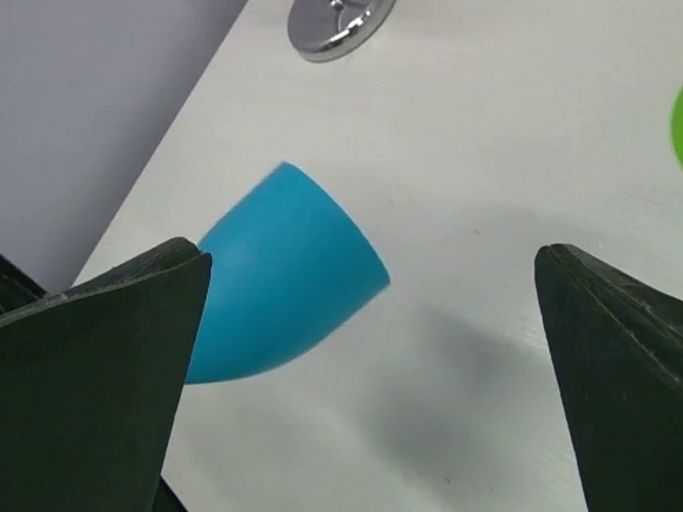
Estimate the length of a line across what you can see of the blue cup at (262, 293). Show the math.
Physical size ~ 7.4 cm
Edges: (209, 230), (309, 348)
Apparent size = sqrt((309 - 209)**2 + (348 - 230)**2) = 155 px
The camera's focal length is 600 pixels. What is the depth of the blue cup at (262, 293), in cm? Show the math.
Depth = focal length * physical size / apparent size = 600 * 7.4 / 155 = 28.6 cm
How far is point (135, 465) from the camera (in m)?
0.106
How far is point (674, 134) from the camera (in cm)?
21.8
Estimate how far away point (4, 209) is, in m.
0.724
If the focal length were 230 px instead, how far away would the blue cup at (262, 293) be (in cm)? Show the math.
Depth = focal length * physical size / apparent size = 230 * 7.4 / 155 = 11.0 cm
